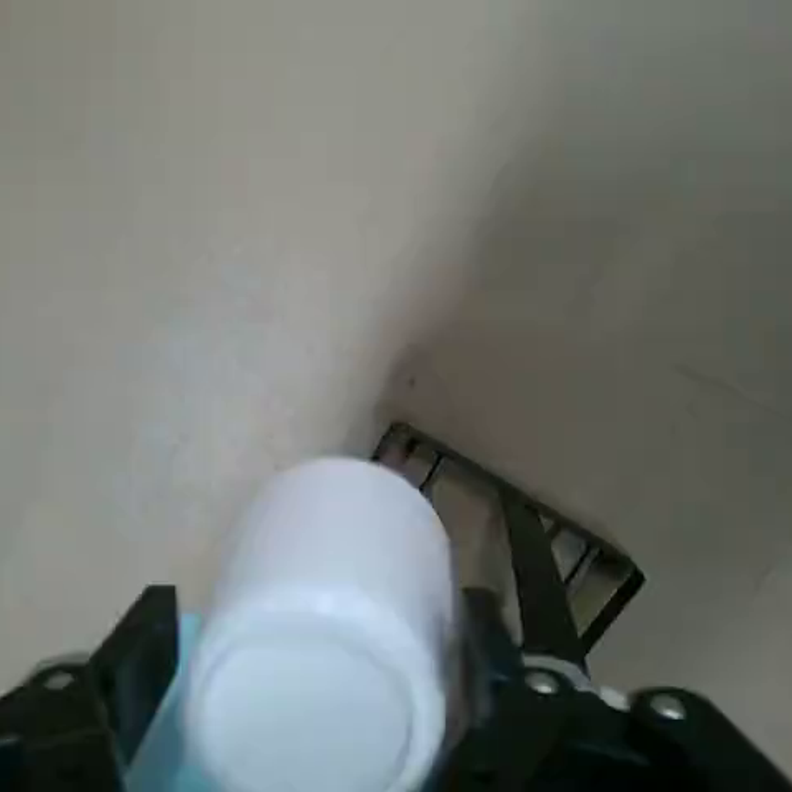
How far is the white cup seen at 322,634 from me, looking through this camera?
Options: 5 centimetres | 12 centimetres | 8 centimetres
12 centimetres

